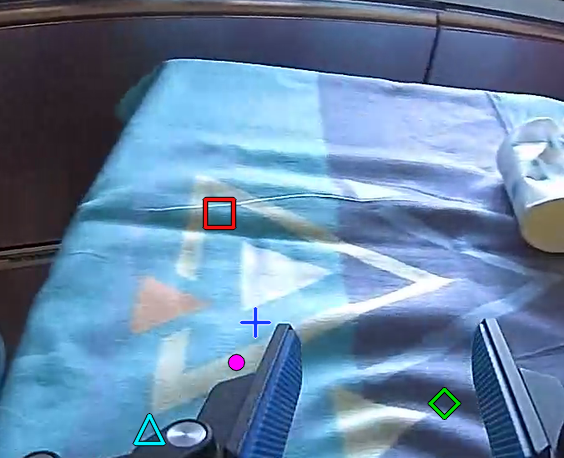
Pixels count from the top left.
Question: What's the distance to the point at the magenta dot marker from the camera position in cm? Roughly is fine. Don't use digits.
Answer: Nineteen centimetres.

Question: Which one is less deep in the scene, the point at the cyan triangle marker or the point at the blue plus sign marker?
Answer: The point at the cyan triangle marker.

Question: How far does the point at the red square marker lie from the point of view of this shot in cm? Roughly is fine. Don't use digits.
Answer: Twenty-six centimetres.

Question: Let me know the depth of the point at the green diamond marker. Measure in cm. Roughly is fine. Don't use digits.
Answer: Eighteen centimetres.

